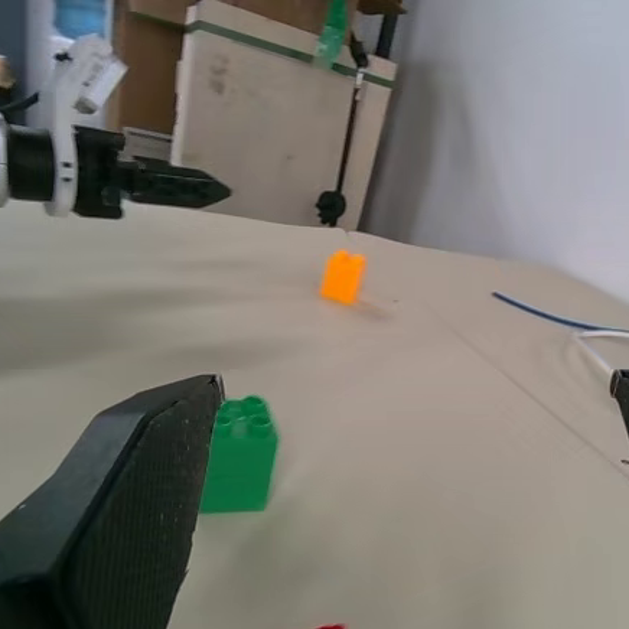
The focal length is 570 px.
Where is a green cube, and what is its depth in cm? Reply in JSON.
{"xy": [244, 443], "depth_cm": 23.4}
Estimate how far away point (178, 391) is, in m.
0.087
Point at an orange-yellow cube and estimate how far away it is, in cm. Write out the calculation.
Pixel: (342, 277)
Edges: (335, 301), (349, 254)
Span in pixels = √((349 - 335)² + (301 - 254)²) = 49 px
Actual span ≈ 4.6 cm
Distance from the camera = focal length · actual span / span in pixels = 570 · 4.6 / 49 = 53.5 cm
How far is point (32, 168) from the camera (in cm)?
33.3
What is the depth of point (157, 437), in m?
0.075
